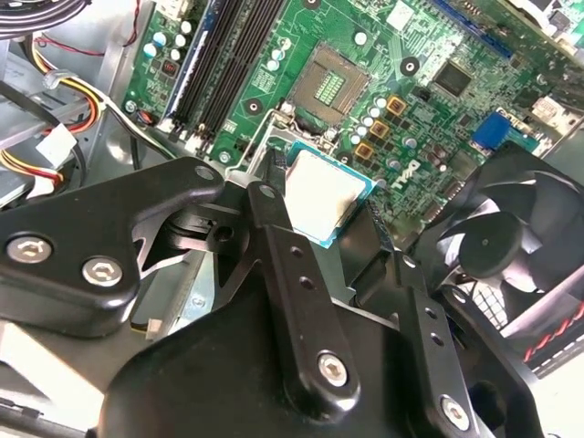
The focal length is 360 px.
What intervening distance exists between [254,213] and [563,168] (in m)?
0.20

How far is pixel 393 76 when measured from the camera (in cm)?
23.6

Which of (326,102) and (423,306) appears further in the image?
(326,102)

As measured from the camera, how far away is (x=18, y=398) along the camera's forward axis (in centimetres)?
17.1

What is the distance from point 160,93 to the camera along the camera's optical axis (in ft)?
0.81

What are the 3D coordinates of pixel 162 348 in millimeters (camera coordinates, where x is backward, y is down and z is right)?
(-60, 22, -22)

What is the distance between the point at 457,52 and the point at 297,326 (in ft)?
0.75

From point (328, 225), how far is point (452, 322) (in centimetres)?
6.3

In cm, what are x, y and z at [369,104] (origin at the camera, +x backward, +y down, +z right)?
(-24.5, -7.6, 5.3)

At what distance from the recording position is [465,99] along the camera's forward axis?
24.2 centimetres

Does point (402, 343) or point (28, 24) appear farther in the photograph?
point (28, 24)

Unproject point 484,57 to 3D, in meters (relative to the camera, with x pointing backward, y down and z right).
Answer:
(-0.229, -0.102, 0.124)

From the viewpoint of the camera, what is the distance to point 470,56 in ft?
0.75

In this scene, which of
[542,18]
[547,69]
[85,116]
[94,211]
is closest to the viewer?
[94,211]

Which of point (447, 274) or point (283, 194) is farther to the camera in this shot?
point (447, 274)

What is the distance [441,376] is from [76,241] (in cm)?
7.7

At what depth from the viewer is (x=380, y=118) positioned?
0.25m

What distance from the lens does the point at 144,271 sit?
9.4cm

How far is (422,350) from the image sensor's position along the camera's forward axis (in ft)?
0.26

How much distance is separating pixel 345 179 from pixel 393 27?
13.4 centimetres

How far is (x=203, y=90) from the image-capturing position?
0.24 metres

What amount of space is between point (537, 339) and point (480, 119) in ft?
0.52

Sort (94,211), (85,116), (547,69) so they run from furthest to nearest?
1. (85,116)
2. (547,69)
3. (94,211)
